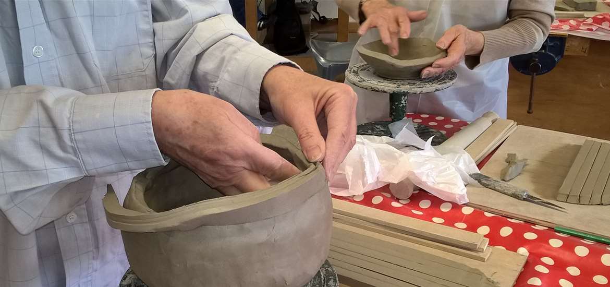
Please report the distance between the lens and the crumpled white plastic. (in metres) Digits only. 1.36
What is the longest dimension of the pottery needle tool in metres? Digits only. 0.18
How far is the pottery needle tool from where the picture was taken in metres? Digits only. 1.34
